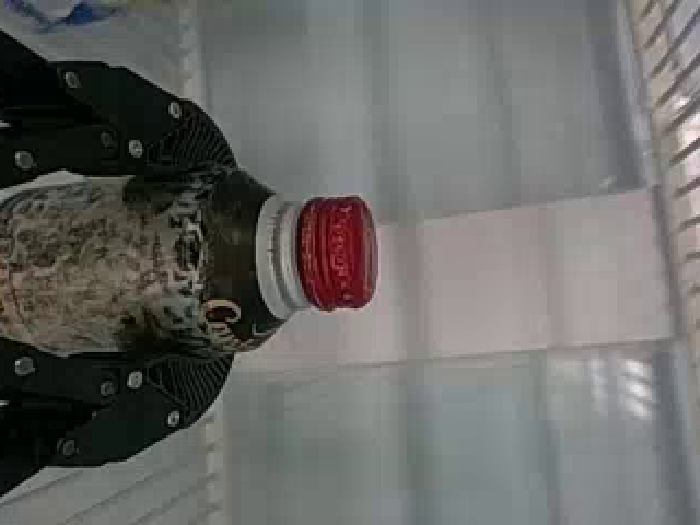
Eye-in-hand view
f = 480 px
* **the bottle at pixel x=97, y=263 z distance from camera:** 16.0 centimeters
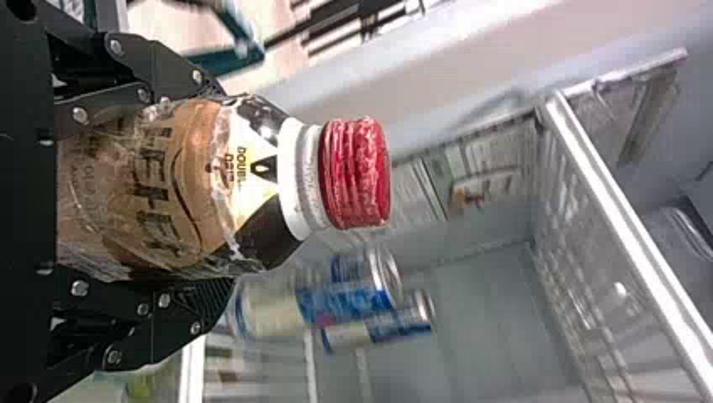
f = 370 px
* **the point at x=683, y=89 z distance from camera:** 28.8 centimeters
